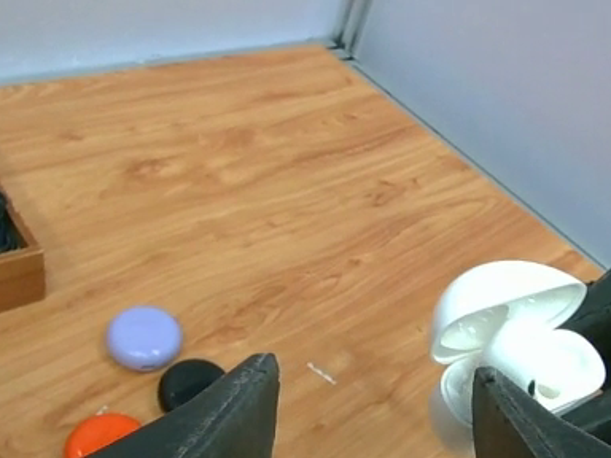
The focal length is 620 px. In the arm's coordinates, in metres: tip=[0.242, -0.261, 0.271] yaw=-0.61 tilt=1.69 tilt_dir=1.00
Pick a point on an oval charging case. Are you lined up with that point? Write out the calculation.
Oval charging case: at (500, 315)
Spot straight below the gripper: below the image
Offset right in the image ≈ 0.028 m
Offset up in the image ≈ 0.012 m
Image right, in the arm's axes = (cos(yaw), sin(yaw)) = (cos(-0.61), sin(-0.61)) = (0.820, -0.573)
Image up, in the arm's axes = (-sin(yaw), cos(yaw)) = (0.573, 0.820)
Move = offset right * image right + offset up * image up = 0.028 * (0.820, -0.573) + 0.012 * (0.573, 0.820) = (0.030, -0.006) m
Goal = tip + move = (0.242, -0.261) + (0.030, -0.006) = (0.272, -0.267) m
Length of the move = sqrt(0.030^2 + (-0.006)^2) = 0.031 m
Lined up (within 0.02 m)? 0.031 >= 0.02, so no
